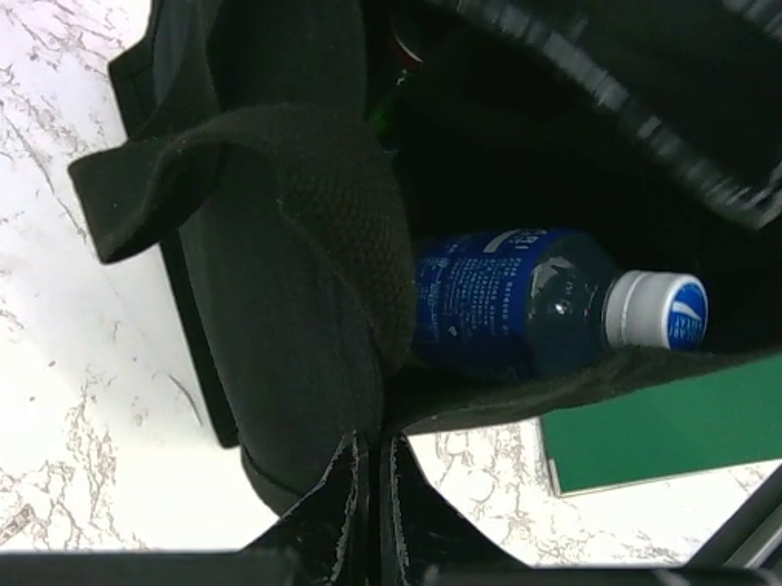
Project the fingertip-to-bottle located at <520, 304> vector onto the approach axis: how long is it in centimetres? Return JSON. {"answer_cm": 7.7}
For alignment with the bottle located at <520, 304>, would you move the gripper left or right? Return JSON. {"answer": "right"}
